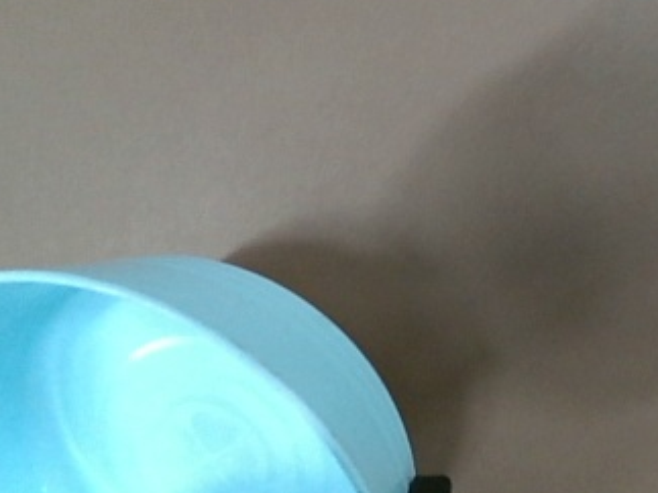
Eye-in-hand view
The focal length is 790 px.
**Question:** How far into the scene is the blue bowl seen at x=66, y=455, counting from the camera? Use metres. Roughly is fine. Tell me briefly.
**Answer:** About 0.20 meters from the camera.

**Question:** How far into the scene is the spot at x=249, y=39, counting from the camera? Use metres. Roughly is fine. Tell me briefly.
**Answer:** About 0.28 meters from the camera.

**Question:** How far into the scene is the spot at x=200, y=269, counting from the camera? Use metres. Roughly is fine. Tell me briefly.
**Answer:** About 0.16 meters from the camera.

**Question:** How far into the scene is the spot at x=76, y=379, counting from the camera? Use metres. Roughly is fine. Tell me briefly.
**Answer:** About 0.19 meters from the camera.

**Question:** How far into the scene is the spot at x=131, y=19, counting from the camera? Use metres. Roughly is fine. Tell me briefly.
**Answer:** About 0.29 meters from the camera.

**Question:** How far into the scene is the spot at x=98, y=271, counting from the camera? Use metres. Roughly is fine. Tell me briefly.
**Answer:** About 0.15 meters from the camera.

